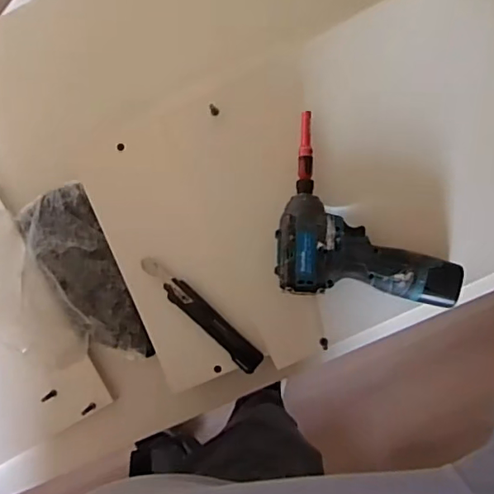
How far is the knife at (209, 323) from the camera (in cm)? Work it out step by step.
Edges: (144, 259), (257, 367)
Real size parallel to the image plane ≈ 19.2 cm
Apparent size = √((257 - 144)² + (367 - 259)²) = 156 px
Focal length ≈ 530 px
Depth = focal length · real size / apparent size = 530 · 19.2 / 156 = 65.2 cm
